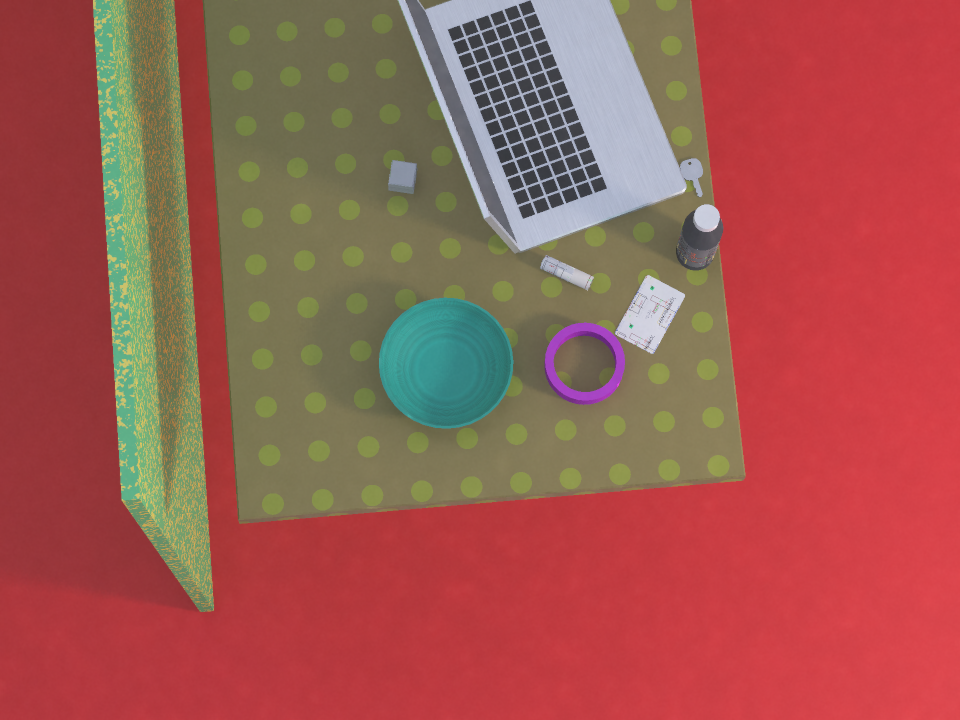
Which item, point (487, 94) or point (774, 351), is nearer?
point (487, 94)

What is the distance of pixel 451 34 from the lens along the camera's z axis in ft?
10.58

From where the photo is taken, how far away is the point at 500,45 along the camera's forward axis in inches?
126.85

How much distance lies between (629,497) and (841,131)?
0.65m

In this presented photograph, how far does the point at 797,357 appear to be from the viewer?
3.84m

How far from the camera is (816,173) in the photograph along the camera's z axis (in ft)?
12.80

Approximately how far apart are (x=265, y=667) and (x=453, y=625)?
0.28m

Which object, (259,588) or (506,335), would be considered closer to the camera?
(506,335)

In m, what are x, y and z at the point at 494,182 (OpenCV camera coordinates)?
(0.018, -0.219, 3.181)

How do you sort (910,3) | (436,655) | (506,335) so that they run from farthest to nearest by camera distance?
1. (910,3)
2. (436,655)
3. (506,335)

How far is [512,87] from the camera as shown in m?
3.21

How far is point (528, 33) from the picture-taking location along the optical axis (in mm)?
3226

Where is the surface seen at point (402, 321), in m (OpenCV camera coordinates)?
(-0.094, -0.047, 3.117)

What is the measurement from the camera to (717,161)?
12.812 feet

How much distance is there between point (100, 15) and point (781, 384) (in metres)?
1.30

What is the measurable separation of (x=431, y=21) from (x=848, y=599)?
1108mm

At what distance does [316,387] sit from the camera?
313.1 centimetres
